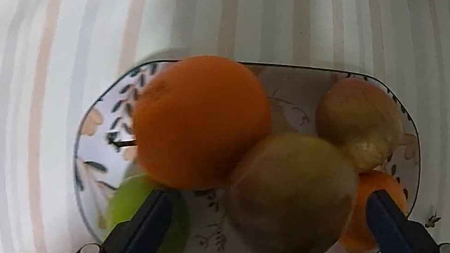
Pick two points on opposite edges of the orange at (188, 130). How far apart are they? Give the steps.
Real size ~ 8.1 cm
Edges: (149, 175), (245, 67)
Size in pixels = sqrt((245 - 149)**2 + (175 - 67)**2) = 144 px
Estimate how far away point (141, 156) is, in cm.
14.1
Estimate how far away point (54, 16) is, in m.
0.185
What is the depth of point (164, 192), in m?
0.102
